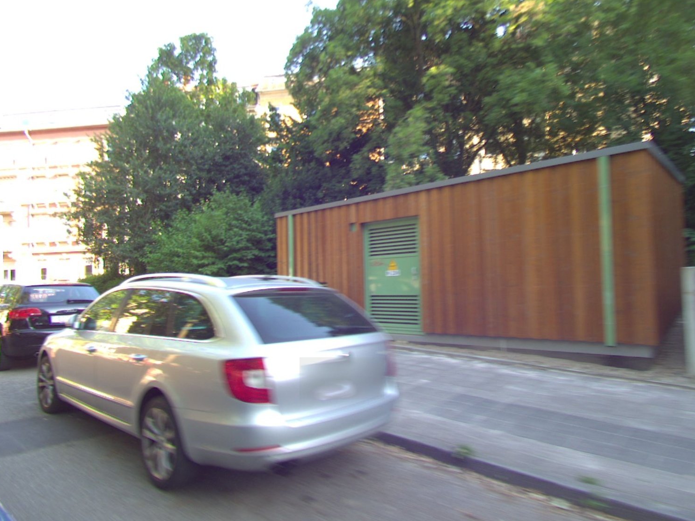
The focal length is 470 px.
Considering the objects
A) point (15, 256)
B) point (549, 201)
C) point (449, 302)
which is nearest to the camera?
point (549, 201)

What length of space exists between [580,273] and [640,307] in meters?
0.88

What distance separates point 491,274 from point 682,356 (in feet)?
9.25

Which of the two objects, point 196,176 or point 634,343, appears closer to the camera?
point 634,343

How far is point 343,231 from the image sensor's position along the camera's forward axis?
399 inches

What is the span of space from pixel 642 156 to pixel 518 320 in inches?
113

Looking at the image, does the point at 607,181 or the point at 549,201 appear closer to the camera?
the point at 607,181

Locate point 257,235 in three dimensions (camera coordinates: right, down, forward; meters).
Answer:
(-2.57, -0.70, 13.31)

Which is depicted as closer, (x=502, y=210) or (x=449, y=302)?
(x=502, y=210)

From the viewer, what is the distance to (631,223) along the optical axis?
21.2ft

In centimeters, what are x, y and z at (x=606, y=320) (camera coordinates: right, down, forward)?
(369, 83, 665)

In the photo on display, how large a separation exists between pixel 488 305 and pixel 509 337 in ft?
1.99

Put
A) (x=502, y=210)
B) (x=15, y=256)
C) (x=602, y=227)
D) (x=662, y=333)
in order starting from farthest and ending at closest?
(x=15, y=256), (x=502, y=210), (x=602, y=227), (x=662, y=333)

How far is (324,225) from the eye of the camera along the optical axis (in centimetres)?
1059

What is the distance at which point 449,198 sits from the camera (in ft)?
27.5

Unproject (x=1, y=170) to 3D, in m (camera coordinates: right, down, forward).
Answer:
(-31.89, -8.03, 43.05)

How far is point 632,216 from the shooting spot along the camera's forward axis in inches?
255

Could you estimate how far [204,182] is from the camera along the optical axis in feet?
63.3

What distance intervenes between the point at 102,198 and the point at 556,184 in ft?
54.6

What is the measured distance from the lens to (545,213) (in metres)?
7.25

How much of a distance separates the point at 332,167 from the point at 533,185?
428 inches

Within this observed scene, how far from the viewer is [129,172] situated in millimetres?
18215

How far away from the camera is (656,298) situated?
6.24 meters
